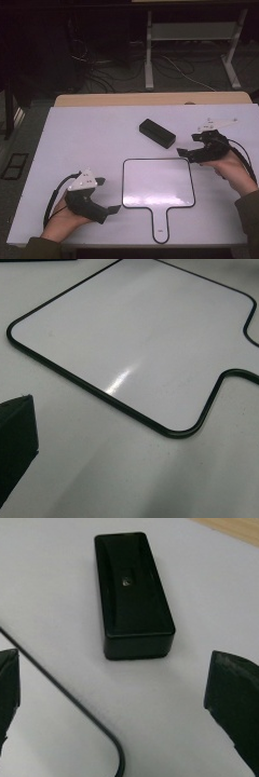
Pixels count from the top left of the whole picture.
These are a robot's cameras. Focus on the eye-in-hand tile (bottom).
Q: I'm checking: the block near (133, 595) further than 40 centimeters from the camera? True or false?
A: false
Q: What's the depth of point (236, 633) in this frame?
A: about 23.1 centimeters
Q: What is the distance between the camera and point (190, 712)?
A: about 18.6 centimeters
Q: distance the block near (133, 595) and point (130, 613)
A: about 1.9 centimeters
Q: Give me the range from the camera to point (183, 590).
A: about 25.5 centimeters
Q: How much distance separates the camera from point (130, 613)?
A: about 19.6 centimeters
